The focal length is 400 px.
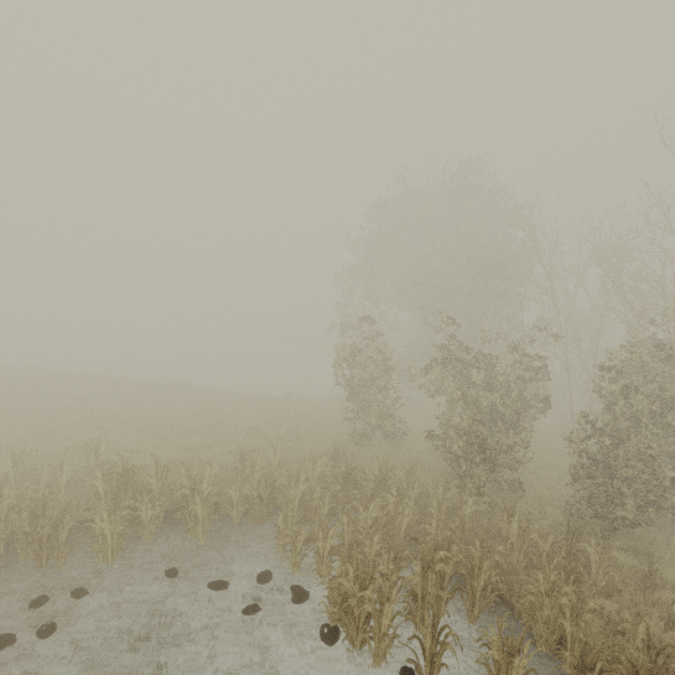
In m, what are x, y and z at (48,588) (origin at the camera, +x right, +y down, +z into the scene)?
(-6.20, 5.43, 8.46)

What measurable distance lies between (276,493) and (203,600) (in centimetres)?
448

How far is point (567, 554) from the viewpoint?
28.1 feet

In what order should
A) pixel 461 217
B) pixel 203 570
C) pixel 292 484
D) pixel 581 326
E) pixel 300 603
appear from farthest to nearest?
pixel 461 217
pixel 581 326
pixel 292 484
pixel 203 570
pixel 300 603

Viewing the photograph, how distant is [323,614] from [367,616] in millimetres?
1640

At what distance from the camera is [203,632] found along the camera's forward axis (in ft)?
25.0

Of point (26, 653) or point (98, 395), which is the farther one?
point (98, 395)

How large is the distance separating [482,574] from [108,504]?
8376 mm

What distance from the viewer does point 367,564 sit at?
9.15 metres

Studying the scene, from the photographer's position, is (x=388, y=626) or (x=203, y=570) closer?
(x=388, y=626)

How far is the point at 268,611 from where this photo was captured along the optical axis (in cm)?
823

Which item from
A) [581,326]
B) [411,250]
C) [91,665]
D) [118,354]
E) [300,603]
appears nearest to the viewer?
[91,665]

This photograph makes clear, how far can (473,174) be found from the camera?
27.3 metres

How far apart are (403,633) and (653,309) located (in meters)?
13.1

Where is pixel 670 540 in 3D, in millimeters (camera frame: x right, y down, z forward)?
(9783, 5973, 11033)

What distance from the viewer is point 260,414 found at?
21453 mm

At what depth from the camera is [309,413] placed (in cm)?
2167

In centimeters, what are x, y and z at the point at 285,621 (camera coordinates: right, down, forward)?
(-107, 592, 800)

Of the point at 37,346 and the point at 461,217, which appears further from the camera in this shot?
the point at 37,346

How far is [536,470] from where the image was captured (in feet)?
53.2

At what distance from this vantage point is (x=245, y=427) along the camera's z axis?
19.0m
